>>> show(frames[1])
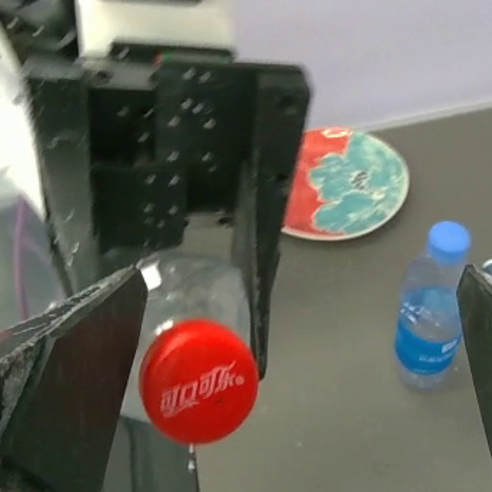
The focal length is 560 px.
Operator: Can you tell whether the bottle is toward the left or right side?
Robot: right
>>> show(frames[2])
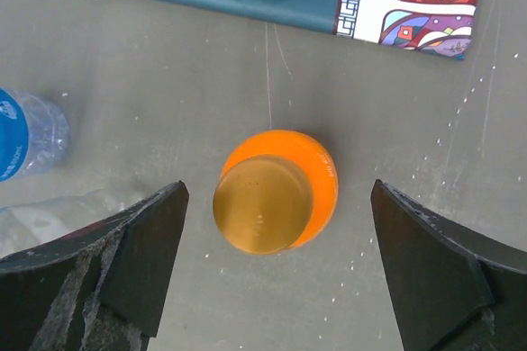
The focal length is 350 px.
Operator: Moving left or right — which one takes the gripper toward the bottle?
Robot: left
